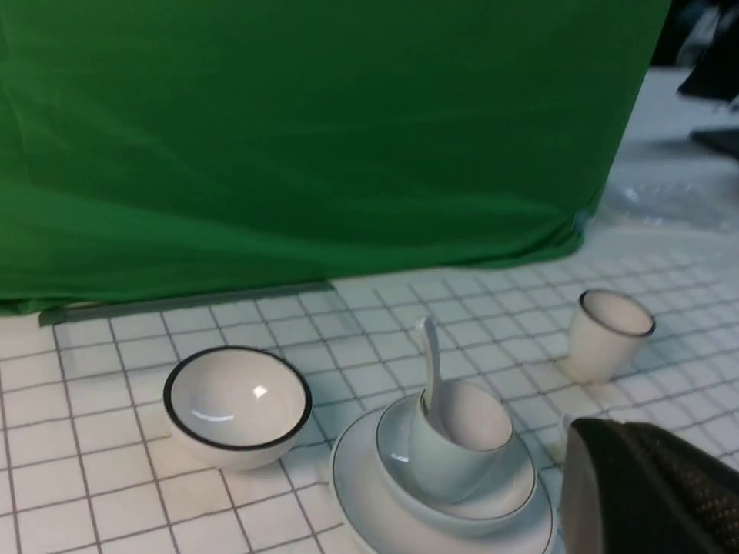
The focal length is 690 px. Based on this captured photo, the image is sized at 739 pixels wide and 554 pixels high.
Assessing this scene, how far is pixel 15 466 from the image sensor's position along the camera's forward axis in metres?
0.498

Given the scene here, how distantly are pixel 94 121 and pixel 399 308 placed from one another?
0.362 metres

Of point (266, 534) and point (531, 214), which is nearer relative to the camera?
point (266, 534)

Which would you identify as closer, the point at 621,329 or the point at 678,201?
the point at 621,329

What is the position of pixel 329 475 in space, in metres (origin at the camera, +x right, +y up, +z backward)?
(-0.030, -0.152, -0.530)

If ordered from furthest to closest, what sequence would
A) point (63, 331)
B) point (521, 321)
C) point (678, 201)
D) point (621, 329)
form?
point (678, 201)
point (521, 321)
point (621, 329)
point (63, 331)

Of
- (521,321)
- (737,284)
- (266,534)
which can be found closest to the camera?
(266,534)

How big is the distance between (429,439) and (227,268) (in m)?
0.312

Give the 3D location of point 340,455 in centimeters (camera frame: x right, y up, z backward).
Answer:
(-2.3, -14.2, -55.0)

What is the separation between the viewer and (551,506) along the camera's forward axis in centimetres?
55.7

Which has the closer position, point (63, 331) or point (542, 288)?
point (63, 331)

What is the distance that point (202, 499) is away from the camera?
0.508 meters

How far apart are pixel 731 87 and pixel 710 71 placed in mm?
66

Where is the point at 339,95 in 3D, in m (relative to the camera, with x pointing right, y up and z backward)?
(-0.029, 0.175, -0.672)

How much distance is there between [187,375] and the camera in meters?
0.544

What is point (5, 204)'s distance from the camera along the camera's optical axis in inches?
22.90

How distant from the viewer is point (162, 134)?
2.014ft

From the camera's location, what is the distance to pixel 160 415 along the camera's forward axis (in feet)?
1.861

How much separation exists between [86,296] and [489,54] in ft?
1.540

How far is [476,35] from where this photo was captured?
705 millimetres

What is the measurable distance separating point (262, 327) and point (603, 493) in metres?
0.613

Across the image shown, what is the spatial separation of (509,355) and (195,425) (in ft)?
1.165

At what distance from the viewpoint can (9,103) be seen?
0.543 meters
